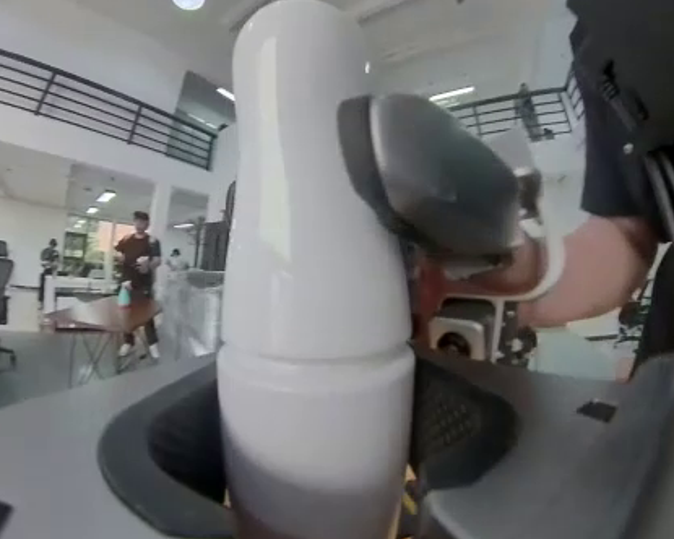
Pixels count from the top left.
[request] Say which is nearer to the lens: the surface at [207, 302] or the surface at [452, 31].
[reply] the surface at [207, 302]
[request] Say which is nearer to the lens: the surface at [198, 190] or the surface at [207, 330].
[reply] the surface at [207, 330]
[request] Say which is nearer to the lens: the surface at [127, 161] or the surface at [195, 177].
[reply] the surface at [127, 161]
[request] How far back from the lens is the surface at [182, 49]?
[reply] 3.90 metres
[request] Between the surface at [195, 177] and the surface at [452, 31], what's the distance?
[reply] 8.12 metres
